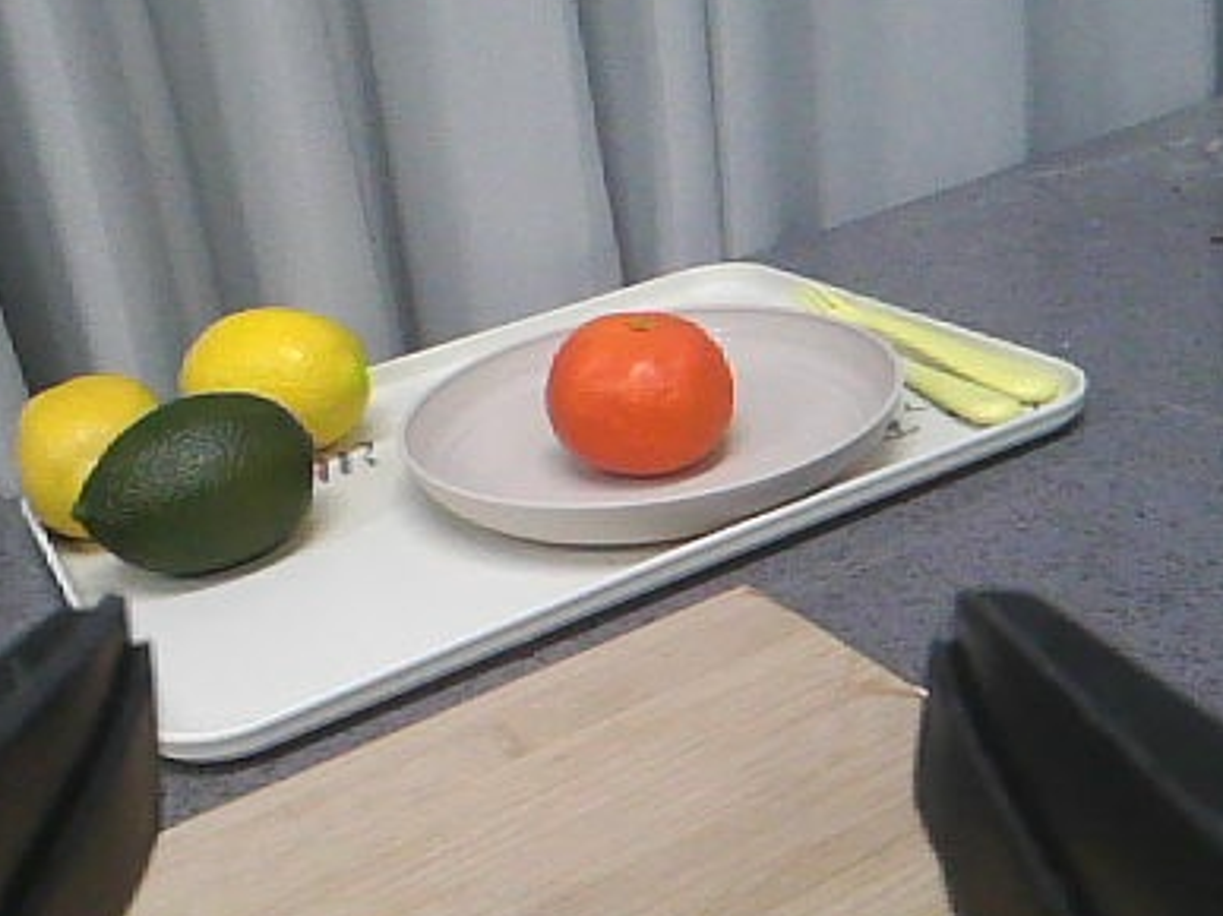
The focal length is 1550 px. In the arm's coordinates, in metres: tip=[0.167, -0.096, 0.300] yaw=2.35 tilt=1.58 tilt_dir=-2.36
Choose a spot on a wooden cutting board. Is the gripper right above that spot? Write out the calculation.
Wooden cutting board: pixel (602, 911)
Going straight down, the gripper lands: below the picture
Error right in the picture ≈ 0.003 m
Error up in the picture ≈ 0.190 m
Picture right, in the arm's axes = (cos(yaw), sin(yaw)) = (cos(2.35), sin(2.35)) = (-0.703, 0.711)
Picture up, in the arm's axes = (-sin(yaw), cos(yaw)) = (-0.711, -0.703)
Move = error right * picture right + error up * picture up = 0.003 * (-0.703, 0.711) + 0.190 * (-0.711, -0.703) = (-0.137, -0.131) m
Target = tip + move = (0.167, -0.096) + (-0.137, -0.131) = (0.030, -0.227) m
Length of the move = sqrt((-0.137)^2 + (-0.131)^2) = 0.190 m
Lined up (within 0.02 m)? 0.190 >= 0.02, so no
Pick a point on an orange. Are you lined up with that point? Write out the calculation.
Orange: pixel (636, 396)
Going straight down, the gripper lands: below the picture
Error right in the picture ≈ 0.031 m
Error up in the picture ≈ 0.421 m
Picture right, in the arm's axes = (cos(yaw), sin(yaw)) = (cos(2.35), sin(2.35)) = (-0.703, 0.711)
Picture up, in the arm's axes = (-sin(yaw), cos(yaw)) = (-0.711, -0.703)
Move = error right * picture right + error up * picture up = 0.031 * (-0.703, 0.711) + 0.421 * (-0.711, -0.703) = (-0.321, -0.274) m
Target = tip + move = (0.167, -0.096) + (-0.321, -0.274) = (-0.154, -0.370) m
Length of the move = sqrt((-0.321)^2 + (-0.274)^2) = 0.422 m
Lined up (within 0.02 m)? 0.422 >= 0.02, so no
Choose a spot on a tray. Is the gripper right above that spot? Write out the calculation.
Tray: pixel (390, 595)
Going straight down, the gripper lands: below the picture
Error right in the picture ≈ -0.062 m
Error up in the picture ≈ 0.376 m
Picture right, in the arm's axes = (cos(yaw), sin(yaw)) = (cos(2.35), sin(2.35)) = (-0.703, 0.711)
Picture up, in the arm's axes = (-sin(yaw), cos(yaw)) = (-0.711, -0.703)
Move = error right * picture right + error up * picture up = -0.062 * (-0.703, 0.711) + 0.376 * (-0.711, -0.703) = (-0.224, -0.308) m
Target = tip + move = (0.167, -0.096) + (-0.224, -0.308) = (-0.057, -0.404) m
Length of the move = sqrt((-0.224)^2 + (-0.308)^2) = 0.381 m
Lined up (within 0.02 m)? 0.381 >= 0.02, so no
